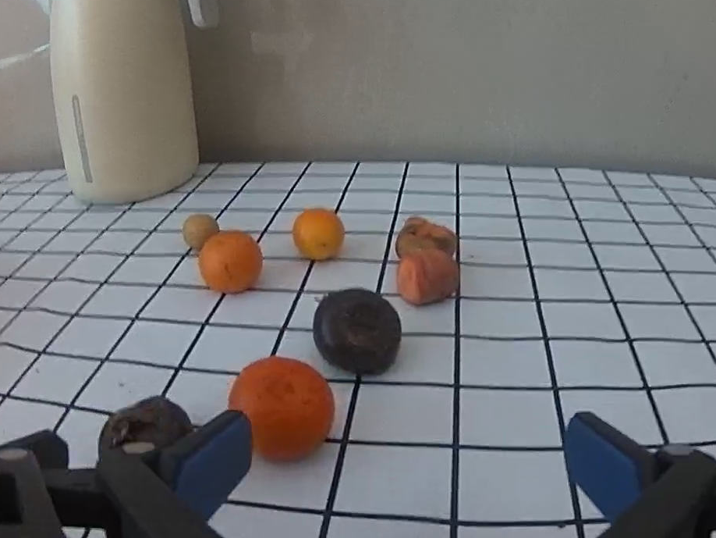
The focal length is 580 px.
Operator: Quick one: tapping the orange @ (285, 397) to move it nearer the cream thermos jug. right or left side, as seen in the image?
Robot: Right
Operator: Looking at this photo, which side of the cream thermos jug holds the dark fruit @ (355, 323), right or left?
Robot: Right
Operator: In 'the orange @ (285, 397) is ___ the camera than the cream thermos jug', which phrase, closer to or farther from, would make the sentence wrong?
Robot: Farther from
Operator: In the sentence 'the cream thermos jug is ___ than the dark fruit @ (355, 323)', which word makes the sentence true, smaller or bigger?
Robot: Bigger
Operator: Which side of the photo, top or bottom, should a crop start from so that the cream thermos jug disappears before the dark fruit @ (355, 323)?
Robot: Top
